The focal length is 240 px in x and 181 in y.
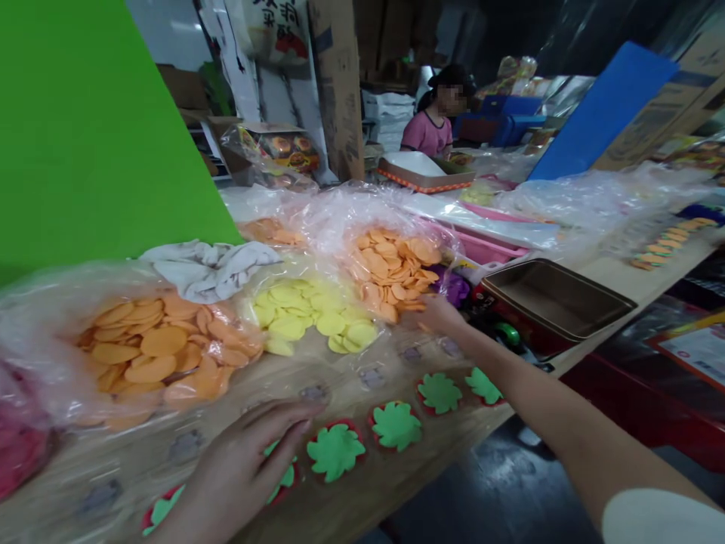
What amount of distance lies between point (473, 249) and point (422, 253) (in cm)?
12.1

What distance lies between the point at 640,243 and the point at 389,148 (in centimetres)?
322.0

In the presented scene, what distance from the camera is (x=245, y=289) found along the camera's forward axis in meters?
0.404

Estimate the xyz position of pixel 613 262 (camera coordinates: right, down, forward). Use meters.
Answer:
(0.806, -0.041, 0.744)

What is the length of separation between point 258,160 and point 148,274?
743mm

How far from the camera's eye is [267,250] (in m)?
0.390

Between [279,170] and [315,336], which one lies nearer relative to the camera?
[315,336]

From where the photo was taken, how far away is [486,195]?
103.2 centimetres

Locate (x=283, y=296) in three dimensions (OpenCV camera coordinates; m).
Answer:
(-0.160, 0.066, 0.486)

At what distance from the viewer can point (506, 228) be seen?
1.797ft

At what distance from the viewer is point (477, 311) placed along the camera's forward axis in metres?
0.512

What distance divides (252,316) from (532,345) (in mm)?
510

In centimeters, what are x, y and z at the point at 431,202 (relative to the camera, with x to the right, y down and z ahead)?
(20.0, -26.8, 68.6)

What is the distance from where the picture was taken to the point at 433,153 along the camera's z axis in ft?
4.894

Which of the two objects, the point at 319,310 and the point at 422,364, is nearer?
the point at 422,364

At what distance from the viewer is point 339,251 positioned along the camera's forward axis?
0.484 m

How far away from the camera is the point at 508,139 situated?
1980 mm

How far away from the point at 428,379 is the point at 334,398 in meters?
0.155

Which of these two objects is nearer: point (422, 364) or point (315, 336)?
point (422, 364)

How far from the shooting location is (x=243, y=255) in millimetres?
377

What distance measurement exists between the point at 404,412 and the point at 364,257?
360mm
